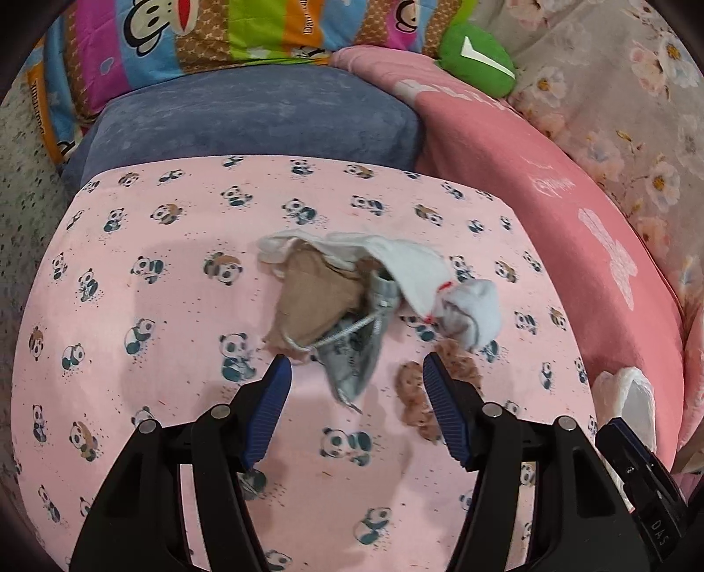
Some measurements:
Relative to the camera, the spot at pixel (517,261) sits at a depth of 30.8 cm.
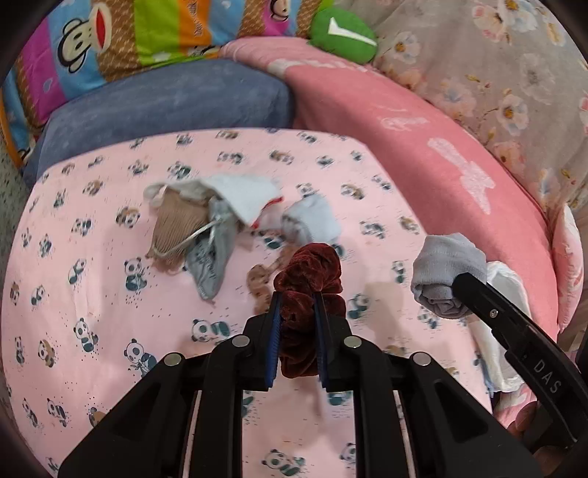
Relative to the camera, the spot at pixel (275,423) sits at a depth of 14.2 cm.
